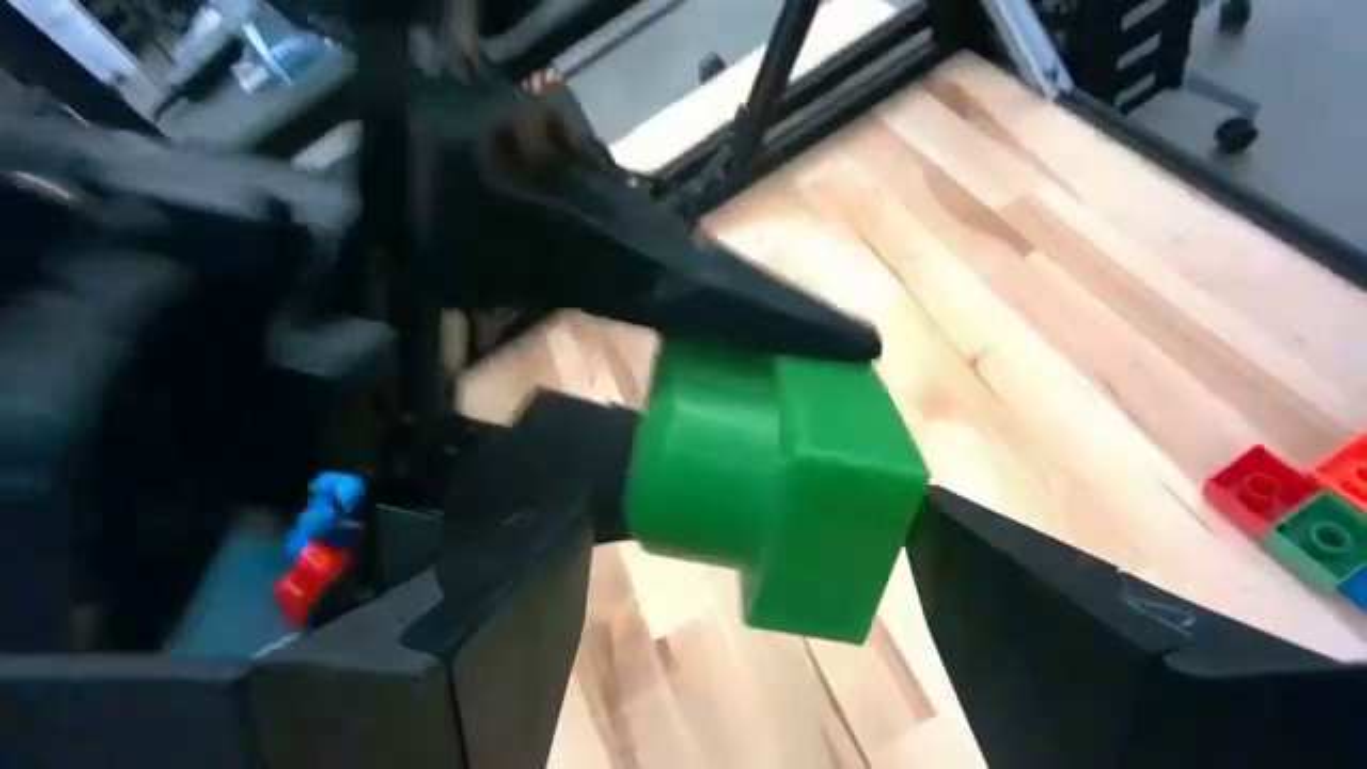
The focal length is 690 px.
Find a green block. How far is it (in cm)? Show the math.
Location: (780, 492)
Edge pixels: (633, 457), (915, 518)
Span in the image = sqrt((915 - 633)**2 + (518 - 457)**2) = 289 px
Real span ~ 4.2 cm
Distance = focal length * real span / span in the image = 690 * 4.2 / 289 = 10.0 cm
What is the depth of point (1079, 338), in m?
0.431
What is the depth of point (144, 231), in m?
0.087
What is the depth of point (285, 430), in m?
0.111
